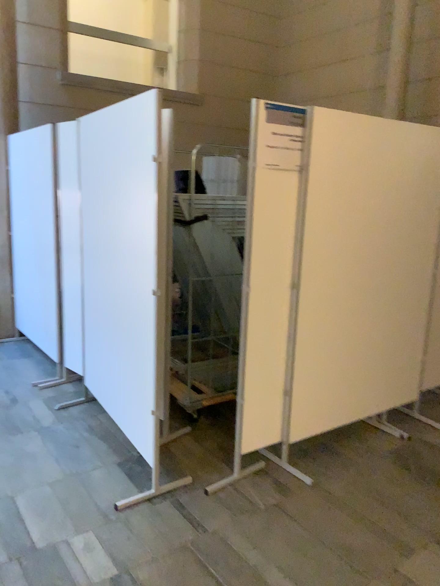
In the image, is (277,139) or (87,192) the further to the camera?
(87,192)

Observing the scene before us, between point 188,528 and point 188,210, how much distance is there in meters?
1.70

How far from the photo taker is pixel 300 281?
2.58m

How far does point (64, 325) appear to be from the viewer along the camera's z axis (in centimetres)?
375

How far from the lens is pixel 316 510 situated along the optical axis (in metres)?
2.36

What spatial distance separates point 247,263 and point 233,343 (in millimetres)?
1005

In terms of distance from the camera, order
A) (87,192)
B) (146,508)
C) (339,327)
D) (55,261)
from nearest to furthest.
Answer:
1. (146,508)
2. (339,327)
3. (87,192)
4. (55,261)

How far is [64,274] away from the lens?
11.9ft

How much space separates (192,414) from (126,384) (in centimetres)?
69

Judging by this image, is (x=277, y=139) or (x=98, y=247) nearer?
(x=277, y=139)

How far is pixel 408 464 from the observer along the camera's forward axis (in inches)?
110

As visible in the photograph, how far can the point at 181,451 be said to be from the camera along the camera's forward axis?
9.32 feet

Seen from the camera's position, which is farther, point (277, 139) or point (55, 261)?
point (55, 261)

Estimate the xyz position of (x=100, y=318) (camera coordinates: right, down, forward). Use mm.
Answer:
(-731, 196, 3008)

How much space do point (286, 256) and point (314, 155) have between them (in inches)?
20.9

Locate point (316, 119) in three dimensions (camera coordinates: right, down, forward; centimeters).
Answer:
(49, -84, 245)

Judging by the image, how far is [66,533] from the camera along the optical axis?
215 cm

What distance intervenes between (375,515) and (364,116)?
6.73ft

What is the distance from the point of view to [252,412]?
2.61 metres

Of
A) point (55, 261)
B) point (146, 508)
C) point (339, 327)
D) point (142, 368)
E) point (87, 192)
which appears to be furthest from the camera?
point (55, 261)

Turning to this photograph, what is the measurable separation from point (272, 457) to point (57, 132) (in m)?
2.62

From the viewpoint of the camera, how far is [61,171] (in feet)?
11.3

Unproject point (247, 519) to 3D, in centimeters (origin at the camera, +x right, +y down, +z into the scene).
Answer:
(13, 109, 228)
